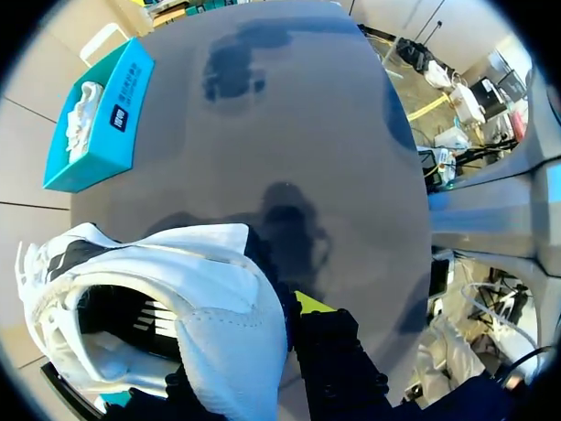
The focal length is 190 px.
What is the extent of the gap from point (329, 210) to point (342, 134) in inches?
6.08

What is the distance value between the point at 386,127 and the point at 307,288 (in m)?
0.366

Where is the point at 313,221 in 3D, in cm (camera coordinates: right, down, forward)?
(5.7, 1.8, 33.0)

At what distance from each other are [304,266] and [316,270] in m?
0.022

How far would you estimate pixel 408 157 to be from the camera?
34.0 cm

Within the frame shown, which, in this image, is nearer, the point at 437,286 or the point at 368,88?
the point at 368,88

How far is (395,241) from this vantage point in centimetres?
32.7

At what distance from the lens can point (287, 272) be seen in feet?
1.059

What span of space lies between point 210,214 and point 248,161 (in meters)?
0.118

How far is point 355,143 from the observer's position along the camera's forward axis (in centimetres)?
34.1

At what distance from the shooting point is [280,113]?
34.6 centimetres

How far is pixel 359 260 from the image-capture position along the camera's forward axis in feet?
1.064

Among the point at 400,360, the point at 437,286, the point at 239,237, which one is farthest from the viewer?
the point at 437,286

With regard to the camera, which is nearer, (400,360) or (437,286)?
(400,360)

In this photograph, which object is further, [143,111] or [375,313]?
[143,111]

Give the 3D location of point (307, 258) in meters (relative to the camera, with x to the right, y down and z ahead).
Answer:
(0.046, 0.083, 0.325)

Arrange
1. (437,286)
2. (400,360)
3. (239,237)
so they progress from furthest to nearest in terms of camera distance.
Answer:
(437,286) → (400,360) → (239,237)

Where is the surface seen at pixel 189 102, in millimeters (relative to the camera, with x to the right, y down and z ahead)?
(-201, -246, 351)

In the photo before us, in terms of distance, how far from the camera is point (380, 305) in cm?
31.6

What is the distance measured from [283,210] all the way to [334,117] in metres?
0.213

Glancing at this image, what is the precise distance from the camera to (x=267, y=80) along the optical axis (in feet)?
1.159

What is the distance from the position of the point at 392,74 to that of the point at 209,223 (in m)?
1.896

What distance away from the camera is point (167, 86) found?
1.169 feet
